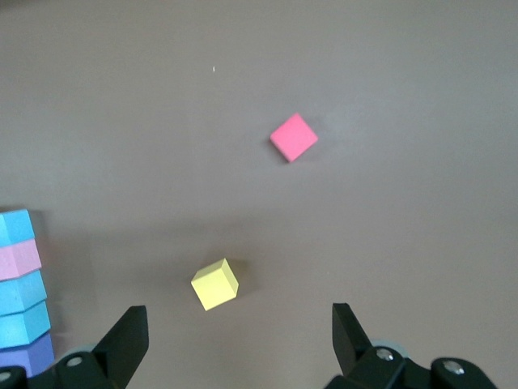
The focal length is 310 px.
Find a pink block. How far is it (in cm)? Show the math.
Pixel: (294, 137)
Endpoints: (279, 150), (308, 125)
Apparent size = sqrt((308 - 279)^2 + (150 - 125)^2) = 38 px
True size ≈ 6.5 cm
Distance = focal length * true size / apparent size = 310 * 6.5 / 38 = 53.0 cm
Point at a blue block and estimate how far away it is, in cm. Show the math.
Pixel: (20, 293)
Endpoints: (15, 279), (24, 309)
Apparent size = sqrt((24 - 15)^2 + (309 - 279)^2) = 31 px
True size ≈ 6.0 cm
Distance = focal length * true size / apparent size = 310 * 6.0 / 31 = 60.0 cm
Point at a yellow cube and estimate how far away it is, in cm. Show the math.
Pixel: (214, 284)
Endpoints: (196, 294), (233, 275)
Apparent size = sqrt((233 - 196)^2 + (294 - 275)^2) = 42 px
True size ≈ 7.4 cm
Distance = focal length * true size / apparent size = 310 * 7.4 / 42 = 54.6 cm
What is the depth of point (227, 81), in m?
0.586
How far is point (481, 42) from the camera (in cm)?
56.3
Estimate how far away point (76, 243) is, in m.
0.626
